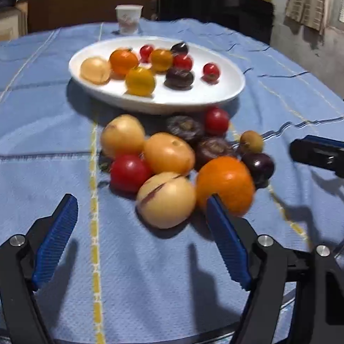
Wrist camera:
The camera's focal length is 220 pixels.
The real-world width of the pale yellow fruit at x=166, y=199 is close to 41 millimeters.
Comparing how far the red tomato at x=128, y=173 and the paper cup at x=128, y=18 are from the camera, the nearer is the red tomato.
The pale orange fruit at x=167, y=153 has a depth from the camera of 166 millimeters.
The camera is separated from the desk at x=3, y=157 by 191 millimeters.
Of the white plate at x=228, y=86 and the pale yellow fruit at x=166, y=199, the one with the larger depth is the white plate.
